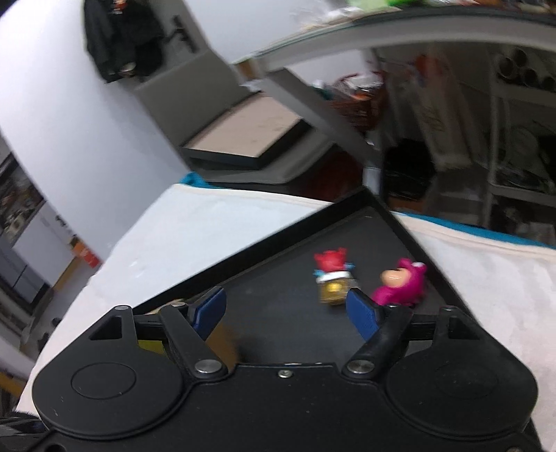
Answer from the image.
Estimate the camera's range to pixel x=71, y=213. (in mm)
Its depth is about 1135 mm.

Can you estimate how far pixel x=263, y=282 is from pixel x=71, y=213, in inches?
The distance is about 58.1 in.

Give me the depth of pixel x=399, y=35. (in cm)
17.6 cm, roughly.

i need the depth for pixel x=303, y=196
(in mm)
About 557 mm.

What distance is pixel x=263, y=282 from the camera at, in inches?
About 12.4 in from the camera.

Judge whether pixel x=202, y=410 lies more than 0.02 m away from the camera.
yes

